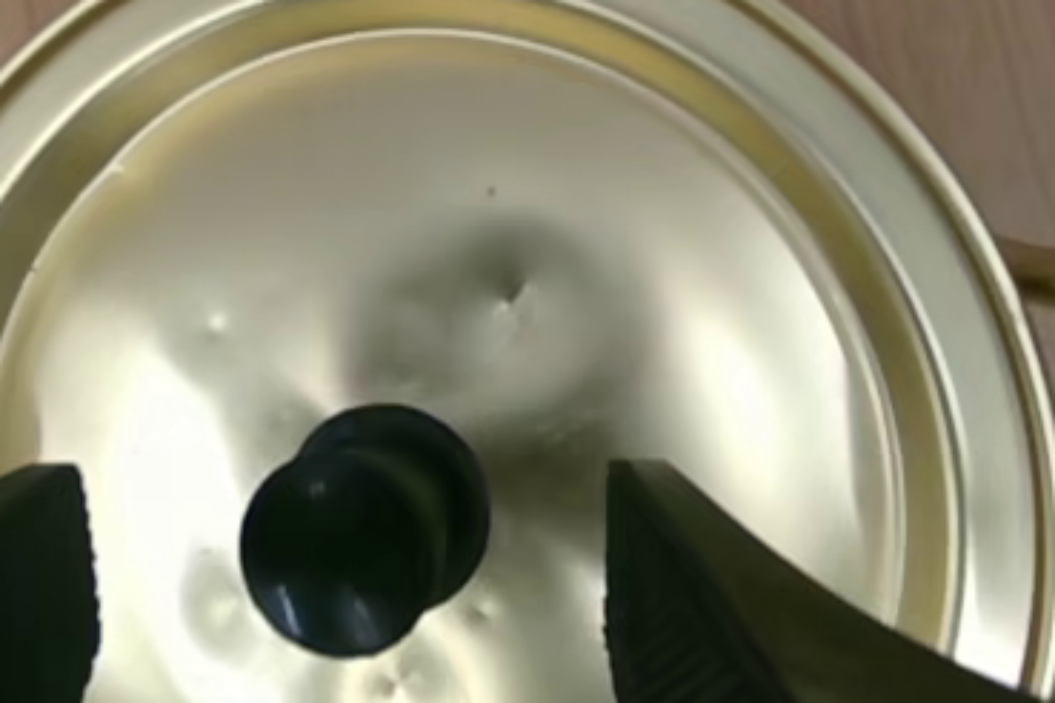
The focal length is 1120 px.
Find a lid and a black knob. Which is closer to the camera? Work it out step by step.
Lid: pixel (493, 167), depth ≈ 15.2 cm
Black knob: pixel (367, 527), depth ≈ 12.4 cm
Comparison: 12.4 < 15.2
Answer: black knob
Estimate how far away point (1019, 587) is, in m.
0.14
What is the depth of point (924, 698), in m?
0.07
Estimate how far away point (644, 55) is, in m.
0.15
